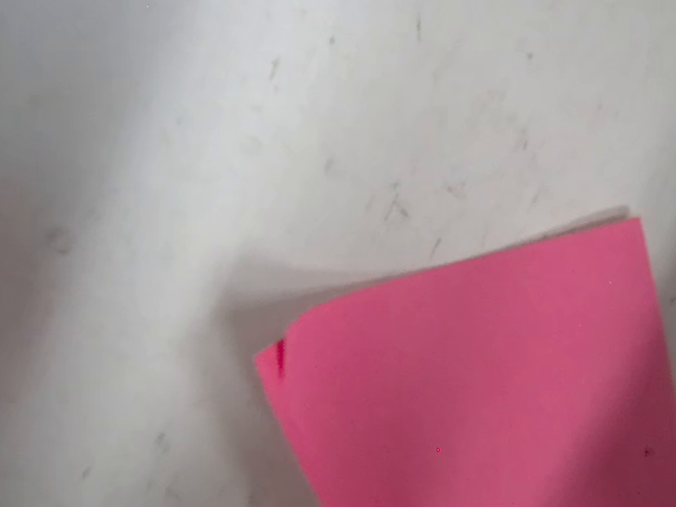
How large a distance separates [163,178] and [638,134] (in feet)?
0.249

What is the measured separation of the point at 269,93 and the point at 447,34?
0.095 ft

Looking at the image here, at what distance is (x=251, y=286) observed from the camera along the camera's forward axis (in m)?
0.091

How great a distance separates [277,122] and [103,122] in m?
0.026

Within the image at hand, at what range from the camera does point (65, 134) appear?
0.094 metres

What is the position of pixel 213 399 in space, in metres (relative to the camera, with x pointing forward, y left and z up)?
(0.092, 0.019, -0.022)

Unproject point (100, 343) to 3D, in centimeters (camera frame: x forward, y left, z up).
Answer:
(9.3, 3.6, -1.4)

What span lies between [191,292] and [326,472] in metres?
0.034

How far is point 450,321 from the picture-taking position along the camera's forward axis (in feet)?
0.287

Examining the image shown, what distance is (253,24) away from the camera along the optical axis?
9.1cm

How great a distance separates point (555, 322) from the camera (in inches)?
3.38

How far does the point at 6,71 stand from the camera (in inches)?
3.72

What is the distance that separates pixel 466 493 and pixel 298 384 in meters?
0.033

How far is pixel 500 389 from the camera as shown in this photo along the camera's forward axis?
8.7 cm

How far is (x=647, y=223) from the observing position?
85 mm

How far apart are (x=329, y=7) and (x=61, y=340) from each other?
63 mm

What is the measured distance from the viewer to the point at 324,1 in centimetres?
9.0

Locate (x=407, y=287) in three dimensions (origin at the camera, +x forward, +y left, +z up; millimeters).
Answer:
(88, -12, -5)
